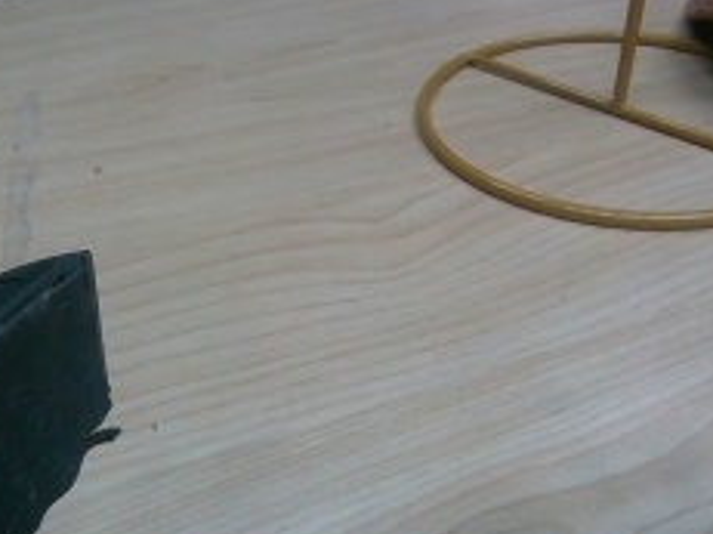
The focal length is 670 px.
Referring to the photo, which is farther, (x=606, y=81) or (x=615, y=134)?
(x=606, y=81)

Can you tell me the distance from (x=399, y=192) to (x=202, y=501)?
132 millimetres

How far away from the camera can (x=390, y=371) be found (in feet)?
0.59

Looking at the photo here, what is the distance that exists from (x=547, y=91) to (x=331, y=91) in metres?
0.10

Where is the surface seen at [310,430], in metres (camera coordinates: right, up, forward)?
(-0.011, -0.040, 0.166)

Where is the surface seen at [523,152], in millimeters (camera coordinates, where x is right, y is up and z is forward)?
(65, 45, 261)

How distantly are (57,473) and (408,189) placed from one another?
0.18 m

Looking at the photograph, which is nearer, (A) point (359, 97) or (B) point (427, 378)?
(B) point (427, 378)

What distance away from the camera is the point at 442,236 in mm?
224

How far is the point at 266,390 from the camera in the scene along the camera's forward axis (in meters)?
0.18

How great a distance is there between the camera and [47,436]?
78 millimetres

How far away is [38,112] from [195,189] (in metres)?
0.12

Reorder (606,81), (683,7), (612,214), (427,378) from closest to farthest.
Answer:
(427,378)
(612,214)
(606,81)
(683,7)

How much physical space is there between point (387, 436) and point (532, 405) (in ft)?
0.12

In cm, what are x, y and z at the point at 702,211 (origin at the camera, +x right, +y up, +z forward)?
(11.3, 1.8, 21.6)

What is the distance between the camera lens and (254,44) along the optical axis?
36.4cm

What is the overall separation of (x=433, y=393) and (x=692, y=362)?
2.68 inches

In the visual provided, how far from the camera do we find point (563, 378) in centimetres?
17.3

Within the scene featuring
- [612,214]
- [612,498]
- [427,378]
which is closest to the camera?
[612,498]

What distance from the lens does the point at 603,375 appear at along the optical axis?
0.566ft

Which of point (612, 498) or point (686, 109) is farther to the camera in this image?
point (686, 109)

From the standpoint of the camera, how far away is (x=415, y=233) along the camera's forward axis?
22.6 cm

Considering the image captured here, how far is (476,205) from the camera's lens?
23.6cm
